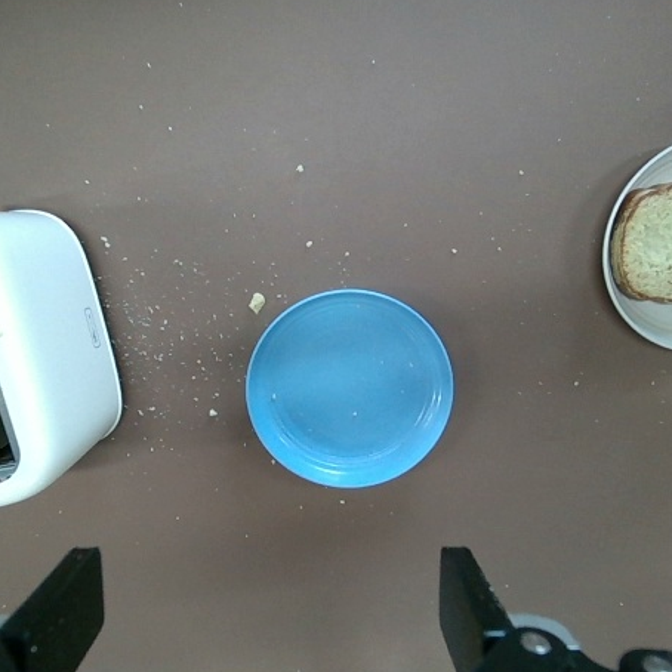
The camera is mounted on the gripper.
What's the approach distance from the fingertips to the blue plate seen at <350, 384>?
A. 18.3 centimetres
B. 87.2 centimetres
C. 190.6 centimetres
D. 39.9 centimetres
D

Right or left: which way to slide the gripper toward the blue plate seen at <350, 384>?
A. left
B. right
B

